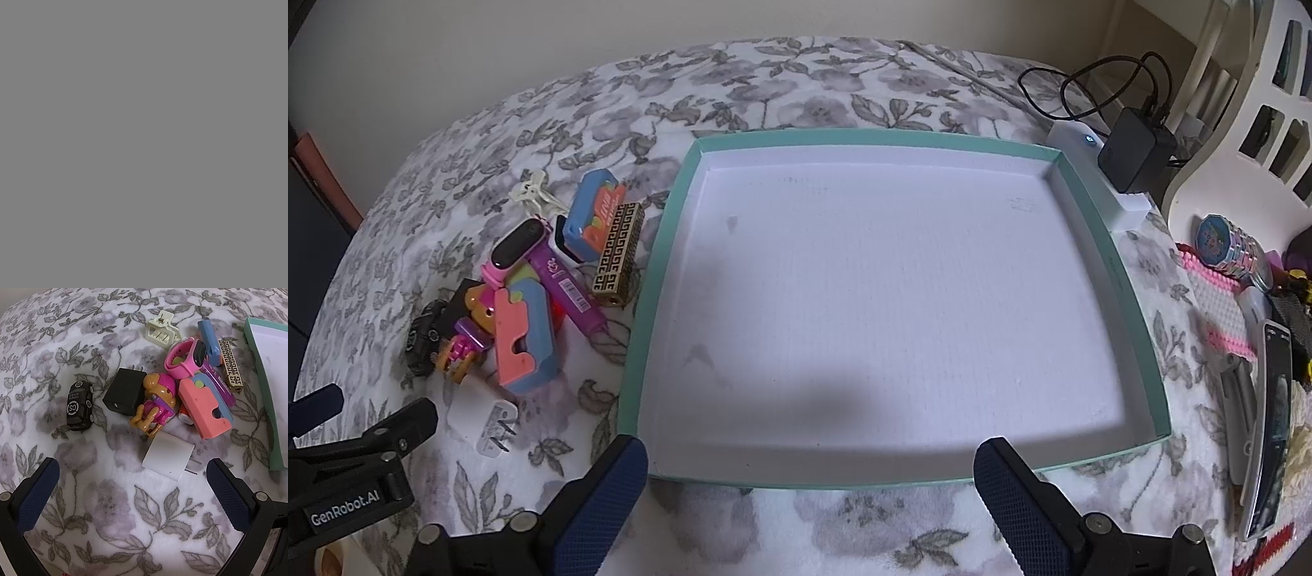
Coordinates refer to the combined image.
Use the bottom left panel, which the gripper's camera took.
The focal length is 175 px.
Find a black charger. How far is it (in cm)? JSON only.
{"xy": [124, 391], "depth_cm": 20.2}
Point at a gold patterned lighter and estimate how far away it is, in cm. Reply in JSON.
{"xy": [230, 363], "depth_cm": 20.1}
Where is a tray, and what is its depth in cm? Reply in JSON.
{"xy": [261, 373], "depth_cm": 18.0}
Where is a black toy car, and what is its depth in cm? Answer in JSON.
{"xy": [79, 406], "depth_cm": 20.9}
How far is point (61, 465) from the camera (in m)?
0.210
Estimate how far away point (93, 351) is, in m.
0.276
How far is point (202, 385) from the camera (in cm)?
17.4
